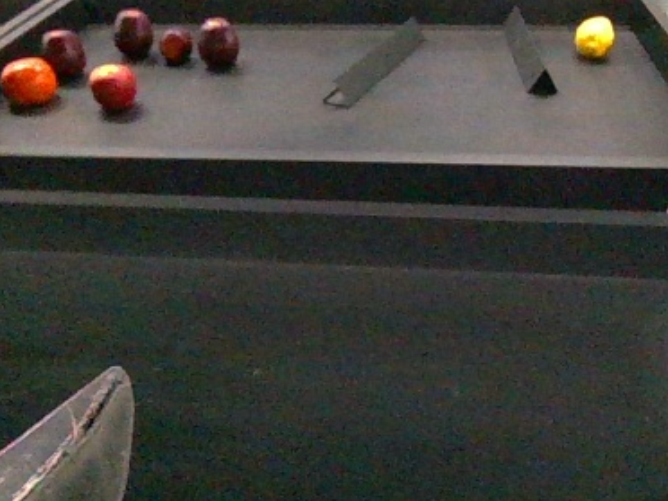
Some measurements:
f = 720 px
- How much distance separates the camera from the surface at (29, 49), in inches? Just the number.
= 52.1
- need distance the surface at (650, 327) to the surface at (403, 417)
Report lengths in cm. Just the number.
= 27.7
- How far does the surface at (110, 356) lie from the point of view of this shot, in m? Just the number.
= 0.713
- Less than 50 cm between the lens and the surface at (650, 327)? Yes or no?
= no
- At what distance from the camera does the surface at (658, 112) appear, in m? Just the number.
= 1.097
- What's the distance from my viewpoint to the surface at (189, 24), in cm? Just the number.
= 153.9
